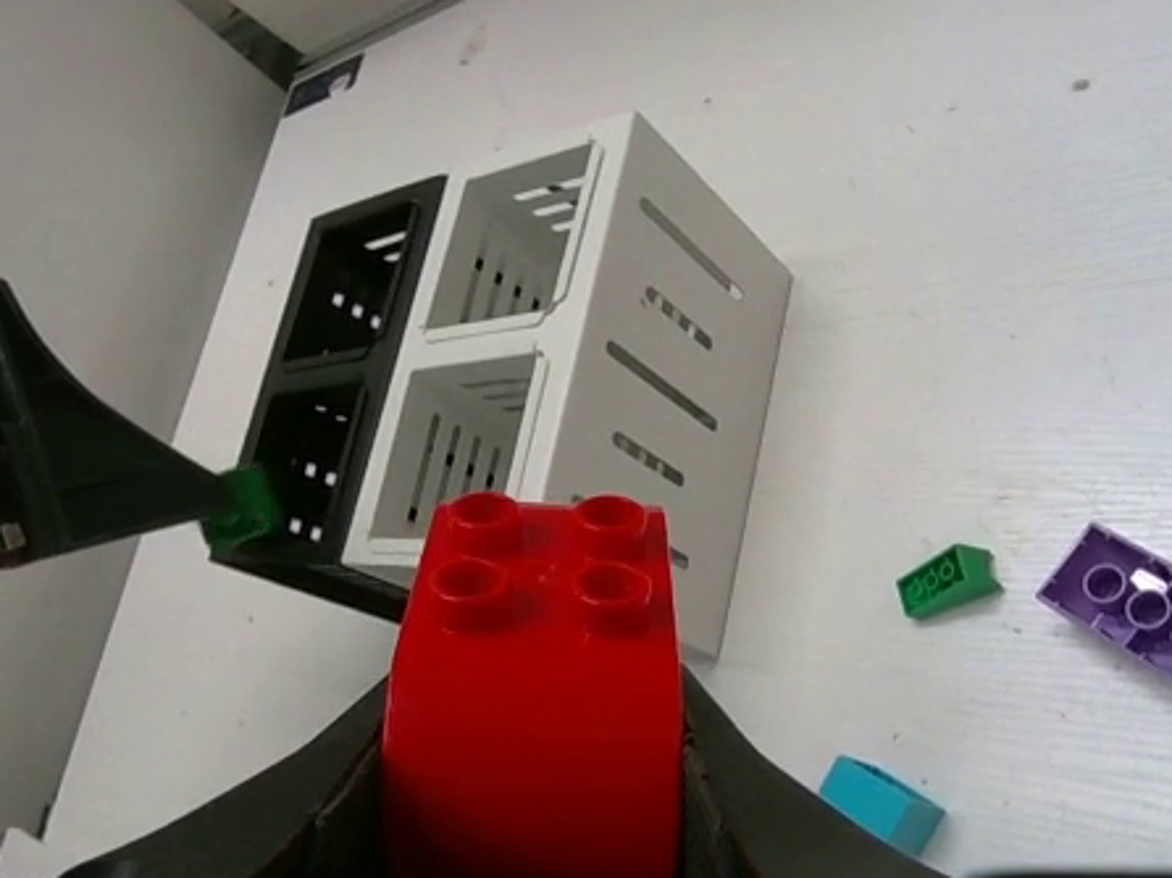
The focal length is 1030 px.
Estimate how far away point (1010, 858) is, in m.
0.351
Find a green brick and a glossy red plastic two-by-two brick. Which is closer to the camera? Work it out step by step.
Green brick: at (952, 579), depth ~ 38.1 cm
Glossy red plastic two-by-two brick: at (532, 718), depth ~ 11.0 cm
Comparison: 11.0 < 38.1
Answer: glossy red plastic two-by-two brick
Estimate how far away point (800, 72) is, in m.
0.528
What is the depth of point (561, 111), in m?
0.652
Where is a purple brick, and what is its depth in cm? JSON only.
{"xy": [1123, 592], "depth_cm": 33.2}
